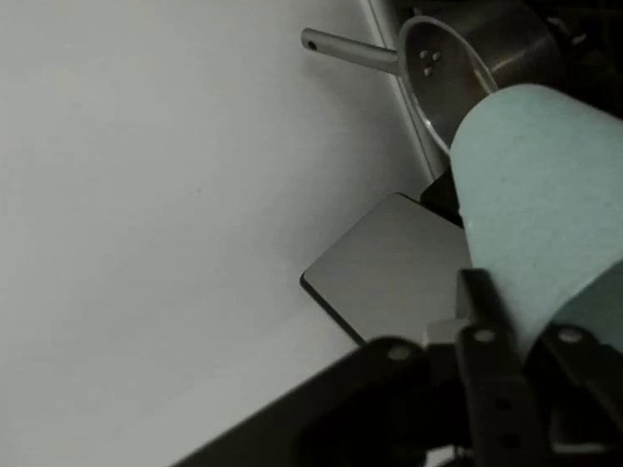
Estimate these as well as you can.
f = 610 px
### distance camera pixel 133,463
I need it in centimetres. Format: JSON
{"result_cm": 76.5}

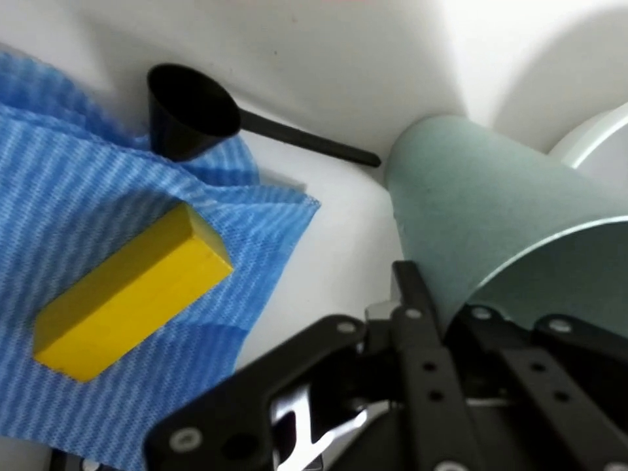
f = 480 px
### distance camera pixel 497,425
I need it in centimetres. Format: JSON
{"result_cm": 8.8}

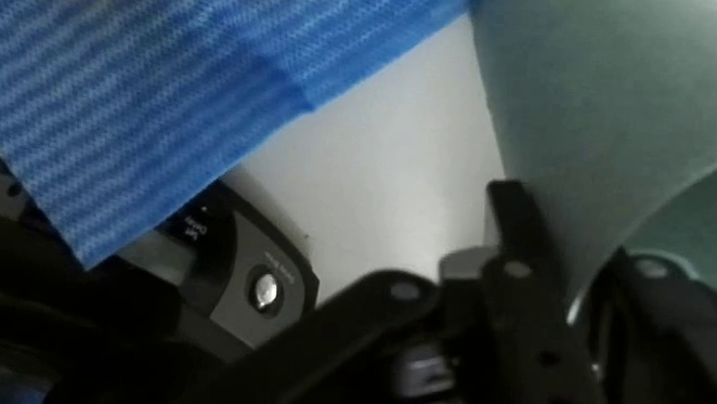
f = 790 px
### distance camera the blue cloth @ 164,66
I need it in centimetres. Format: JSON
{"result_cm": 24.8}

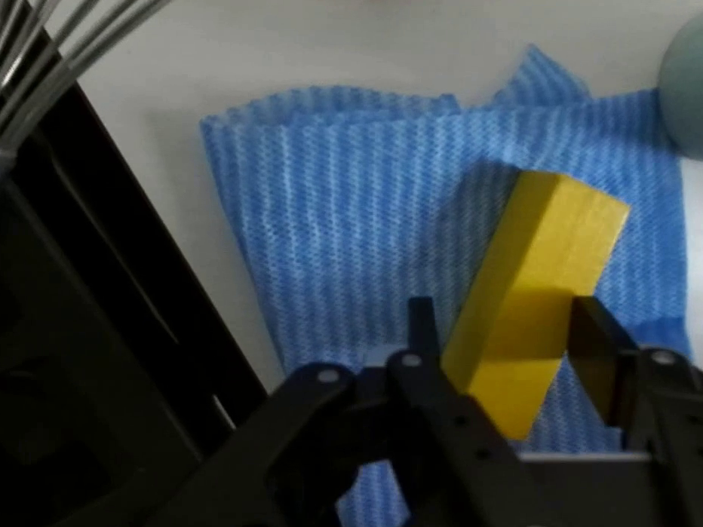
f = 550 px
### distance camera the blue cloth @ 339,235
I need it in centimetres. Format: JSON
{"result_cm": 16.9}

